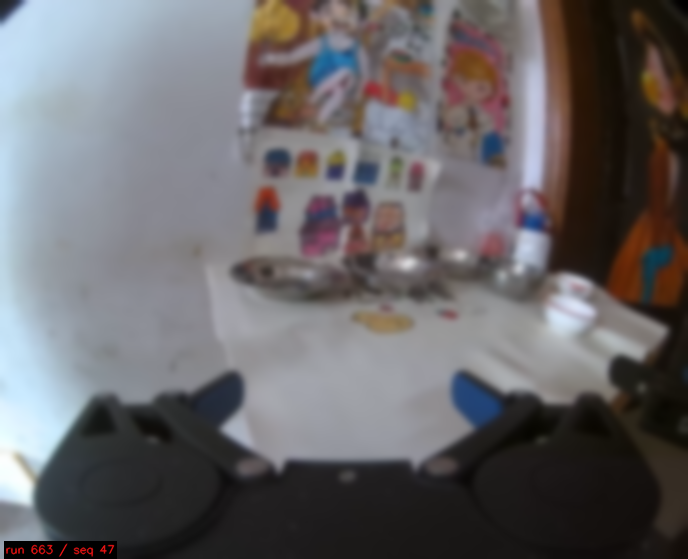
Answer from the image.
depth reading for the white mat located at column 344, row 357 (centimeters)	28.8
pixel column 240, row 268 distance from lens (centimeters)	43.4
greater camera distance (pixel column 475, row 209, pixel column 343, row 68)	pixel column 475, row 209
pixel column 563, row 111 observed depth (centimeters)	59.4
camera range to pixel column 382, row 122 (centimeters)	54.9
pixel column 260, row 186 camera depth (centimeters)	50.0
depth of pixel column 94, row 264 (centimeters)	41.1
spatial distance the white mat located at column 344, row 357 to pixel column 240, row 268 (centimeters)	22.9
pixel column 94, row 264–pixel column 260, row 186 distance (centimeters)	31.9
